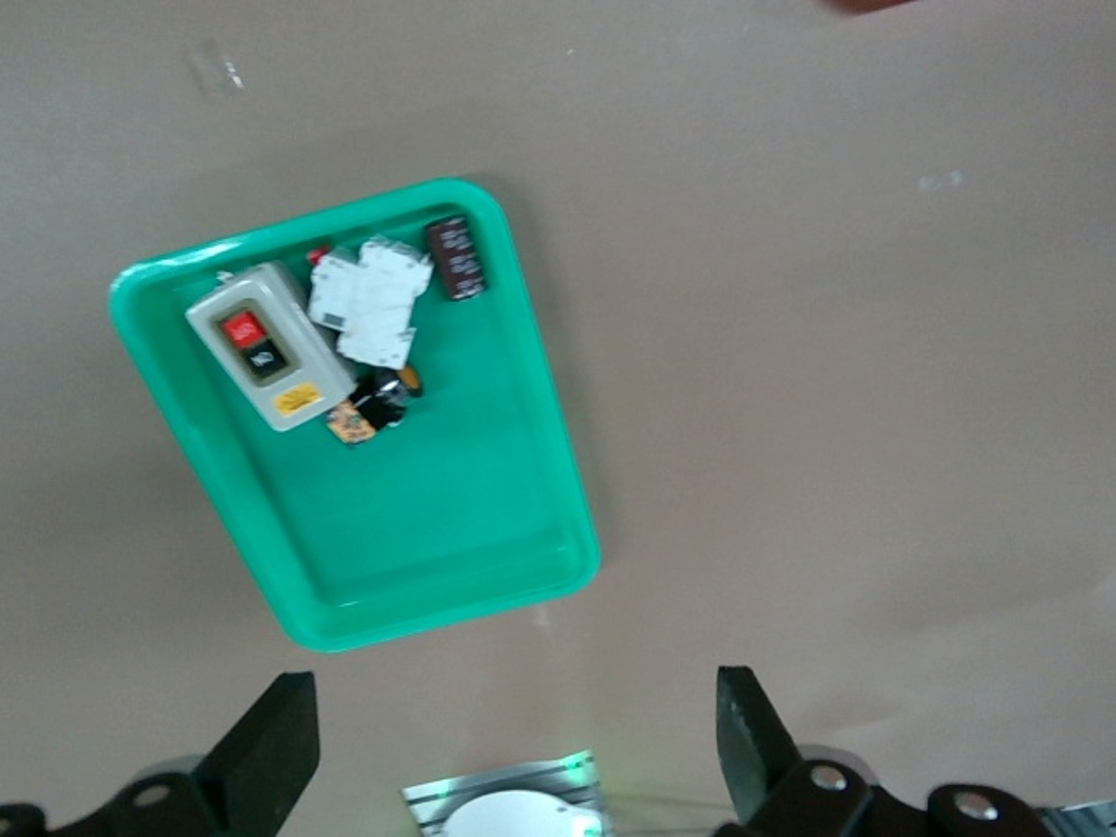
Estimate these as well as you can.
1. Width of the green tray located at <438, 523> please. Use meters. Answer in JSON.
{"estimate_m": 0.263}
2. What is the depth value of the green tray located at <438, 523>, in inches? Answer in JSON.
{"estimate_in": 21.5}
